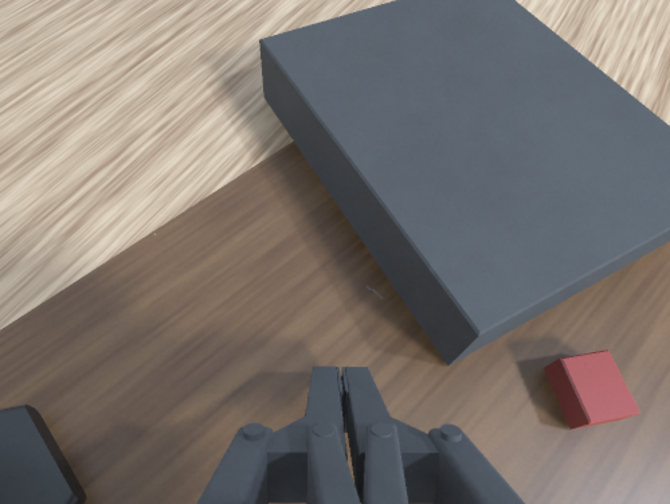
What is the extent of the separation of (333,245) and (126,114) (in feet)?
0.39

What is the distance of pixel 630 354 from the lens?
0.522 ft

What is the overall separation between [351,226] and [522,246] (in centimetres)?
6.5

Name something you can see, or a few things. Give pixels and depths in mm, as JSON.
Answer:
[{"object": "box", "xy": [482, 156], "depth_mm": 162}, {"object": "block", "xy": [591, 390], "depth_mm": 139}]

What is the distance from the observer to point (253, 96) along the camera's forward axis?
216 millimetres

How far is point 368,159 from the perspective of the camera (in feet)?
0.52

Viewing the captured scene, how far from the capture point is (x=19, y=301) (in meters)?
0.15

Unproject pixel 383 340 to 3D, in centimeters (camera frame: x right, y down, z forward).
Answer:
(1.7, 3.1, 15.5)

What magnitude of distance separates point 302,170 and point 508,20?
0.377 feet

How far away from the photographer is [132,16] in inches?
9.55

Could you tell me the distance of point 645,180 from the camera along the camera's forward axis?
161 millimetres

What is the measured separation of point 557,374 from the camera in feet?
0.48

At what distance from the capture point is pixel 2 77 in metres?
0.21

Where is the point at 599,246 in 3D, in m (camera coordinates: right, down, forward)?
(0.085, -0.001, 0.145)

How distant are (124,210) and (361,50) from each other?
0.12 m

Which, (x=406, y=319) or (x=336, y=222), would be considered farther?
(x=336, y=222)
